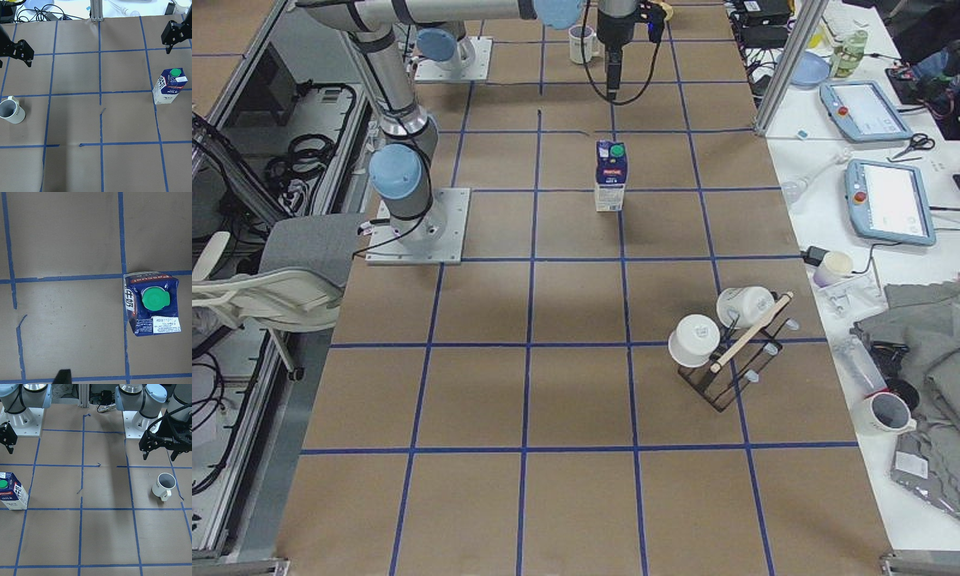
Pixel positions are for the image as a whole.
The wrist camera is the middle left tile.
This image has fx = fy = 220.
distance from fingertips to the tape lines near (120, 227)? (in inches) 14.4 in
